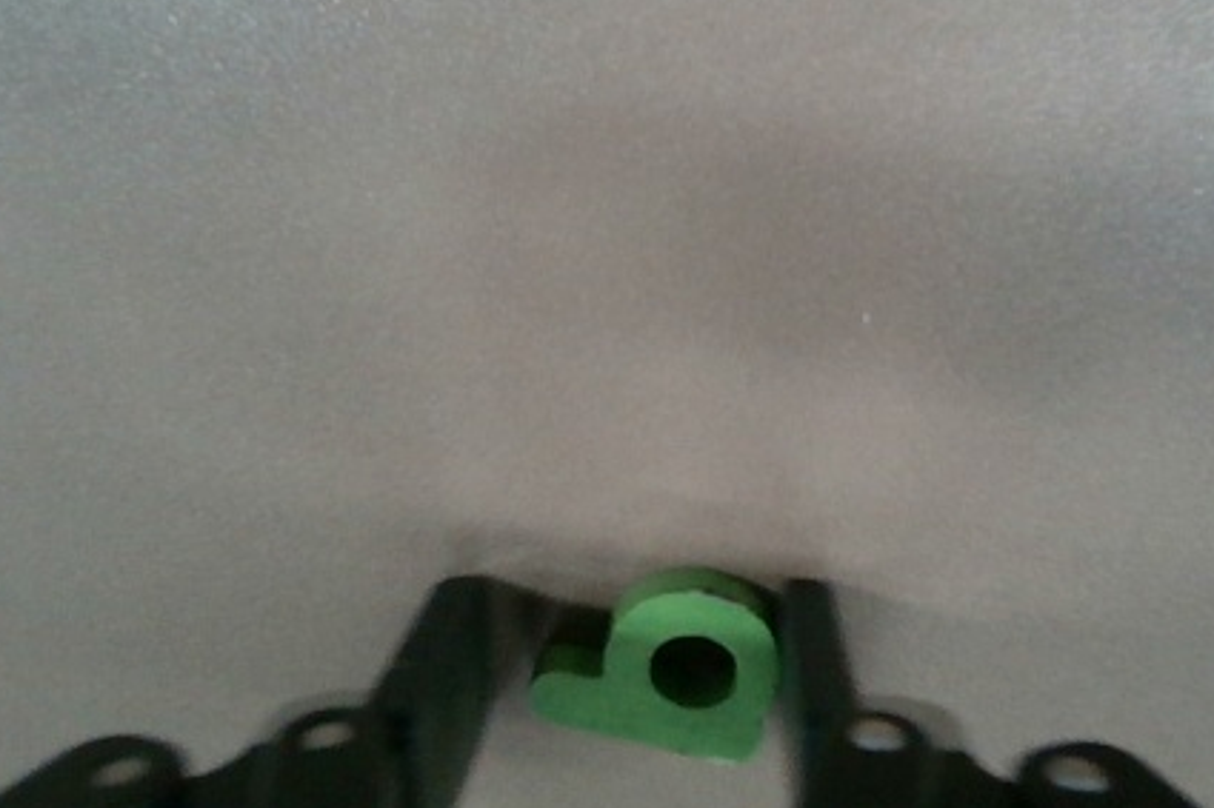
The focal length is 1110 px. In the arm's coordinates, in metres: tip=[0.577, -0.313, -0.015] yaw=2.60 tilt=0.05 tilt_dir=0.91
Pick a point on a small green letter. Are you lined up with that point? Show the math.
Small green letter: pixel (669, 666)
Where the gripper would land: (630, 684)
Gap right in the picture ≈ 0.007 m
Gap up in the picture ≈ 0.009 m
Picture right, in the arm's axes = (cos(yaw), sin(yaw)) = (cos(2.60), sin(2.60)) = (-0.857, 0.516)
Picture up, in the arm's axes = (-sin(yaw), cos(yaw)) = (-0.516, -0.857)
Move = gap right × picture right + gap up × picture up = 0.007 × (-0.857, 0.516) + 0.009 × (-0.516, -0.857) = (-0.011, -0.004) m
New position = tip + move = (0.577, -0.313) + (-0.011, -0.004) = (0.566, -0.317) m
Length of the move = √((-0.011)² + (-0.004)²) = 0.012 m
Lined up (within 0.02 m)? 0.012 < 0.02, so yes
